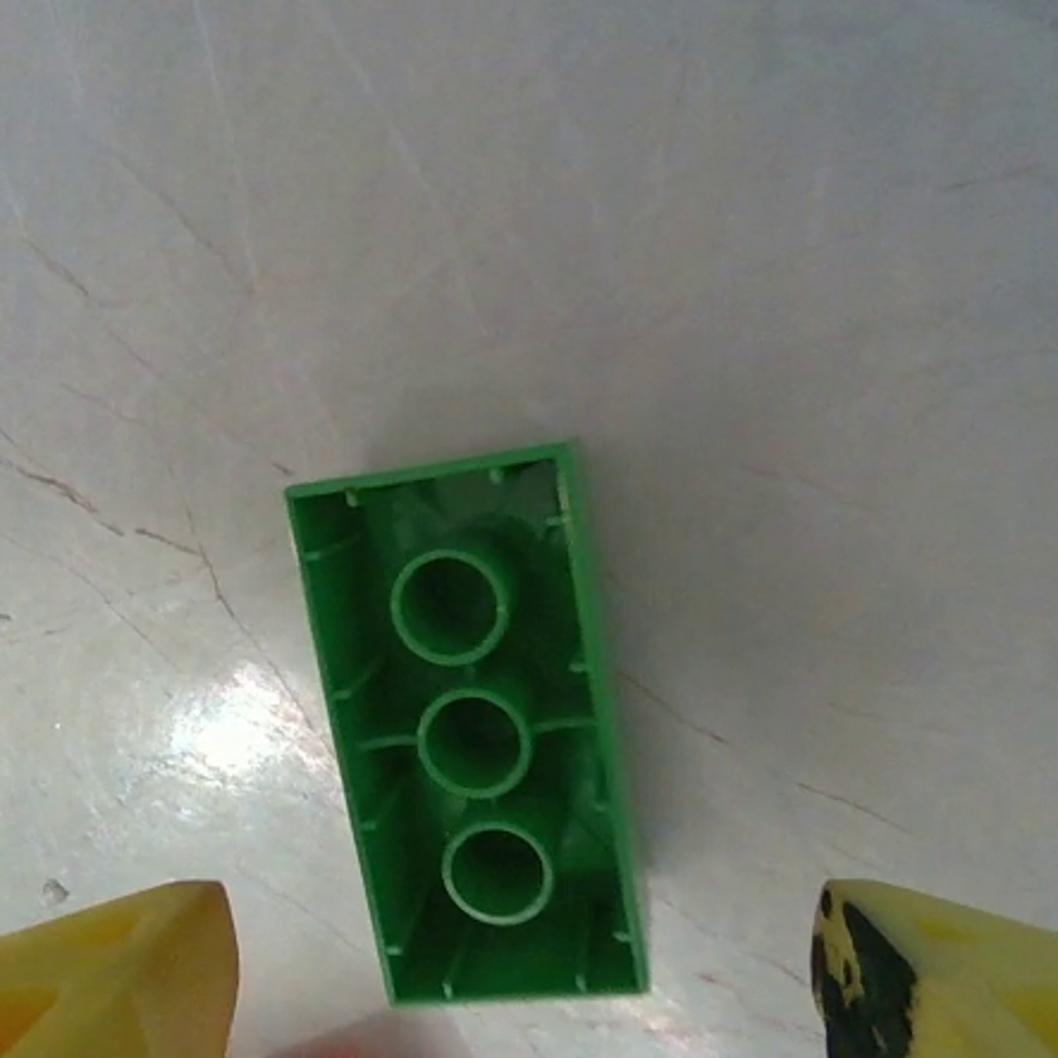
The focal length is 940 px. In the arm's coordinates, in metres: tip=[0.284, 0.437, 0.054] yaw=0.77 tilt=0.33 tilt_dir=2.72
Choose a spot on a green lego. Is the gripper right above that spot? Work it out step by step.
Green lego: pixel (471, 753)
Spot straight below the gripper: (540, 852)
Error right in the picture ≈ -0.009 m
Error up in the picture ≈ 0.011 m
Picture right, in the arm's axes = (cos(yaw), sin(yaw)) = (cos(0.77), sin(0.77)) = (0.718, 0.696)
Picture up, in the arm's axes = (-sin(yaw), cos(yaw)) = (-0.696, 0.718)
Move = error right * picture right + error up * picture up = -0.009 * (0.718, 0.696) + 0.011 * (-0.696, 0.718) = (-0.014, 0.002) m
Target = tip + move = (0.284, 0.437) + (-0.014, 0.002) = (0.270, 0.439) m
Distance to move = sqrt((-0.014)^2 + 0.002^2) = 0.014 m
Lined up (within 0.02 m)? 0.014 < 0.02, so yes
